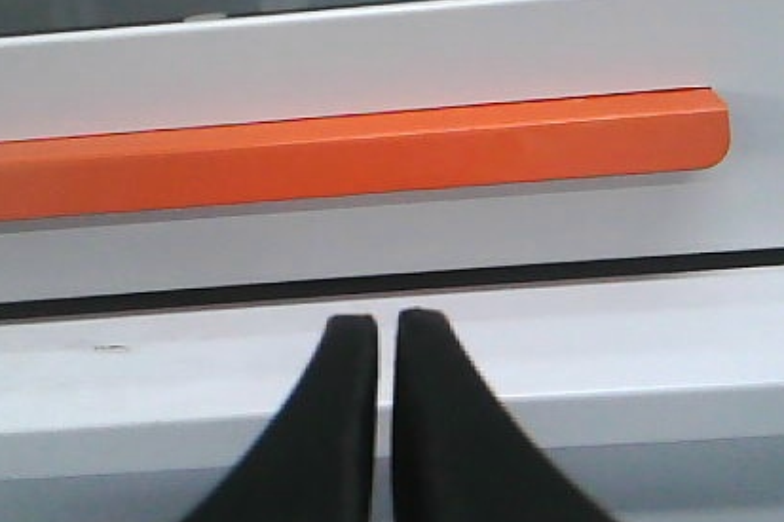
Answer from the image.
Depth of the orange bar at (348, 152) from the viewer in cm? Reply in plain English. The orange bar at (348, 152) has a depth from the camera of 32cm.
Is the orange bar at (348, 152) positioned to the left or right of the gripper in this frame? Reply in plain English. Compared with the jaws, the orange bar at (348, 152) is off to the left.
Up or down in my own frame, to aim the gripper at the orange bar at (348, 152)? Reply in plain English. For pointing at the orange bar at (348, 152), the required vertical shift in gripper coordinates is down.
